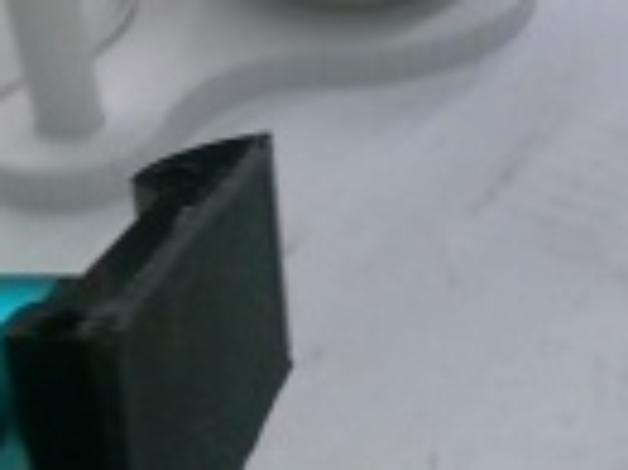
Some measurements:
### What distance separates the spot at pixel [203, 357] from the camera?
About 3.4 inches from the camera.

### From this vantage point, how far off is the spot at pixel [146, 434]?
The camera is 3.0 inches from the spot at pixel [146, 434].

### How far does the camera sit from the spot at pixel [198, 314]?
Roughly 3.4 inches from the viewpoint.

